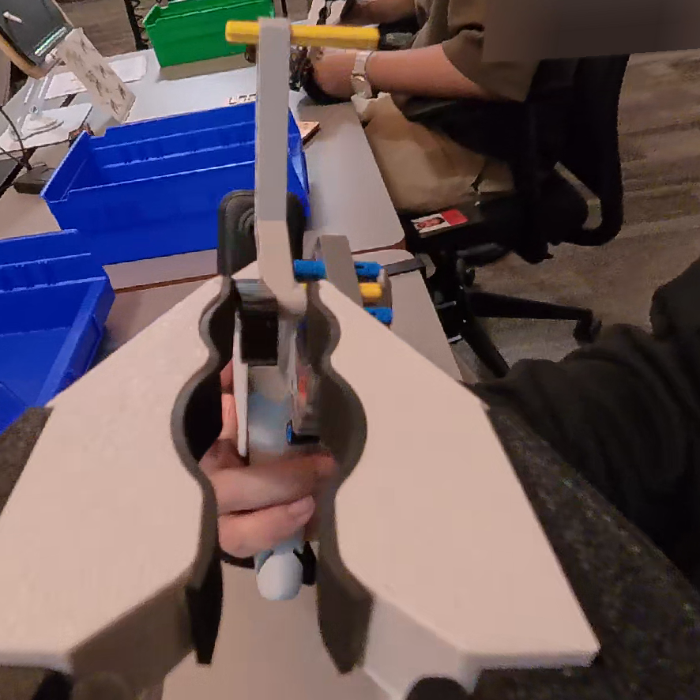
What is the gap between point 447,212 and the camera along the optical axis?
116.2 centimetres

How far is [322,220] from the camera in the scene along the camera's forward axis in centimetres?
76.7

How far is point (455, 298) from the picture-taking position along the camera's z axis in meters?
1.44

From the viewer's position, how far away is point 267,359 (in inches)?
6.31

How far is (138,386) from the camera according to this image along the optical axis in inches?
3.81

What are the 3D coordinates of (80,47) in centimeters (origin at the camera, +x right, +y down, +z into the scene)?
(-51.6, -57.8, 116.3)

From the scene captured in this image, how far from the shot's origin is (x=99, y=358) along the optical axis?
1.911ft

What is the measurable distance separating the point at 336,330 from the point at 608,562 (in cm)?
5.9

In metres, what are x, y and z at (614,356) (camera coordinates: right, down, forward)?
(0.164, 0.004, 0.426)

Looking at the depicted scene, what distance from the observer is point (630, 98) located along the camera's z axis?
290.3 centimetres

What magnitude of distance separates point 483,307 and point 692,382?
1166mm

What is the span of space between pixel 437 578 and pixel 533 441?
0.03 m

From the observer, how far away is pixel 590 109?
1.09 metres

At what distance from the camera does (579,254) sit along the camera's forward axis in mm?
1983

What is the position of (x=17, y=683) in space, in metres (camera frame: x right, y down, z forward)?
(-0.032, 0.032, 0.057)
